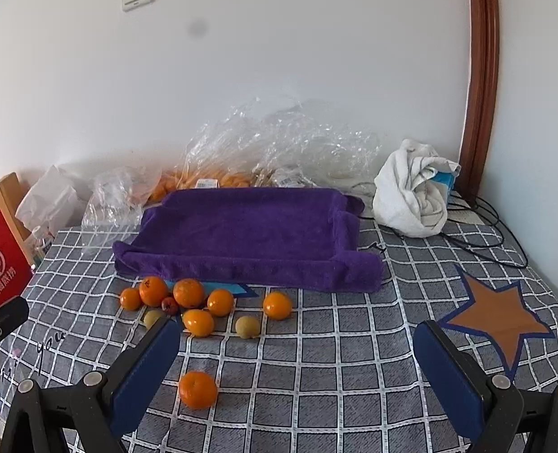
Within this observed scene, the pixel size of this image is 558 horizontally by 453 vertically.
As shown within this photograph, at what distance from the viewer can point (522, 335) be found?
230 mm

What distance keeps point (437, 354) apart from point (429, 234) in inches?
14.77

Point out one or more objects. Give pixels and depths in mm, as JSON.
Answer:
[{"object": "small red fruit", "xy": [169, 304], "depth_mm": 324}, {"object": "purple towel-lined tray", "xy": [245, 233], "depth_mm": 464}]

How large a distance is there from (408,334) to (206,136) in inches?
21.41

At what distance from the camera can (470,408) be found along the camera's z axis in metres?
0.054

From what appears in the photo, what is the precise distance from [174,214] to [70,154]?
511 millimetres

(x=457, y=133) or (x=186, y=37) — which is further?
(x=457, y=133)

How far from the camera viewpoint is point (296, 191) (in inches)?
20.23

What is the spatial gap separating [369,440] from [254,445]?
10.5cm

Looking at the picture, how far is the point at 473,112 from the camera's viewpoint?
50.9cm

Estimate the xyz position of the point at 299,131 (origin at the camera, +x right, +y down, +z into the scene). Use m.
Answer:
(0.041, -0.206, 0.574)

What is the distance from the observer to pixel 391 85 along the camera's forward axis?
536 mm

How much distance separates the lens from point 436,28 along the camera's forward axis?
439mm

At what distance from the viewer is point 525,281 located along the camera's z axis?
313mm

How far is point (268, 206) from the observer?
52.3 centimetres

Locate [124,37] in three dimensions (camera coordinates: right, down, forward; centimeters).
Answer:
(-38.3, -46.5, 48.1)

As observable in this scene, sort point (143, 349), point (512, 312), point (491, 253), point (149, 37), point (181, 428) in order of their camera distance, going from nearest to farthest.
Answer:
point (143, 349), point (181, 428), point (512, 312), point (491, 253), point (149, 37)

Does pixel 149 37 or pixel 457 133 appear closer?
pixel 149 37
